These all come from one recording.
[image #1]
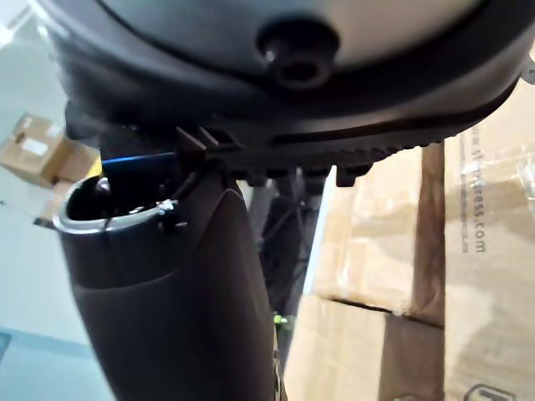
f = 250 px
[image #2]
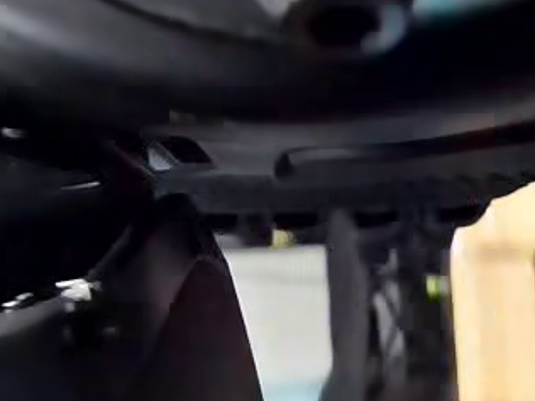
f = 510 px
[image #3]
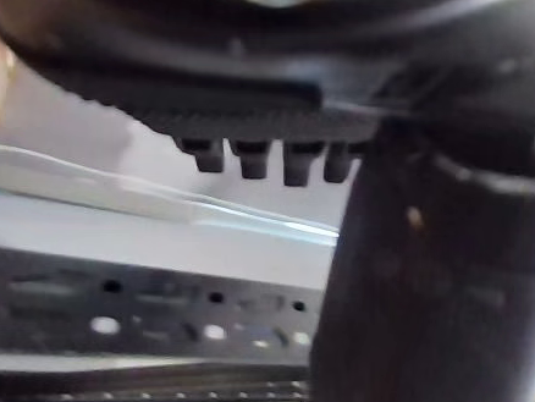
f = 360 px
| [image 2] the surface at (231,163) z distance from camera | 0.07 meters. |
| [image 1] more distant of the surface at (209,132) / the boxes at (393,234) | The boxes at (393,234). |
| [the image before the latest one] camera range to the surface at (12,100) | 0.06 meters. |
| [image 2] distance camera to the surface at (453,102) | 0.06 meters. |
